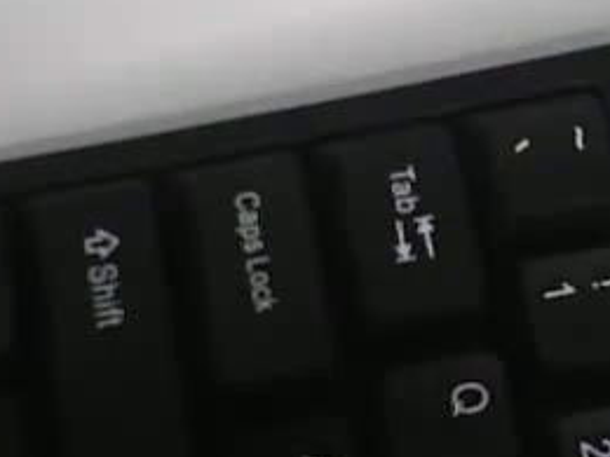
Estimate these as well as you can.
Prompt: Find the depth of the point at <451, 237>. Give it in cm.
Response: Close to 14.0 cm.

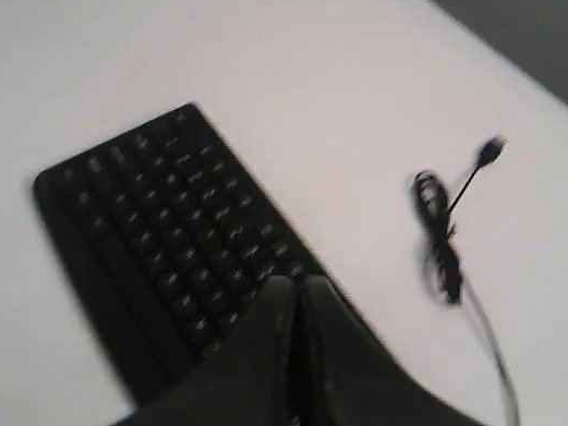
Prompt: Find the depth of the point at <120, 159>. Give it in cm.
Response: Close to 41.5 cm.

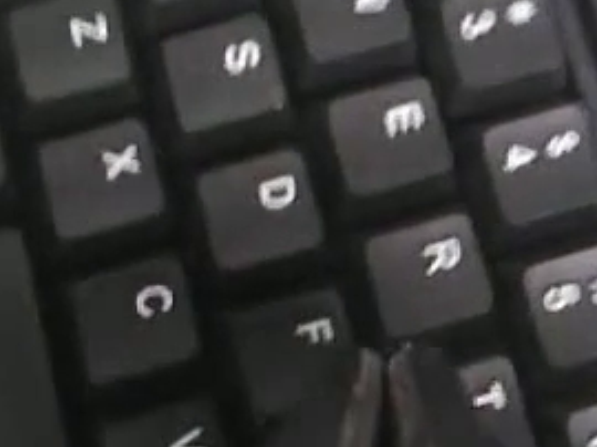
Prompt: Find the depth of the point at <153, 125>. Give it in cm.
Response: Close to 14.8 cm.

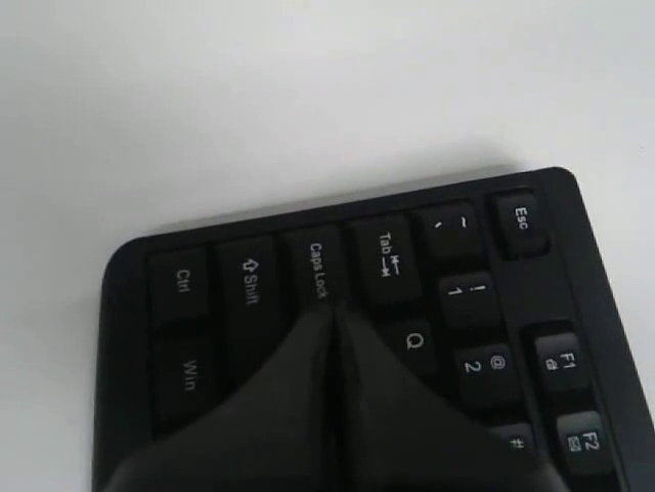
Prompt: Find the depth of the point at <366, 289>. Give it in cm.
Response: Close to 13.5 cm.

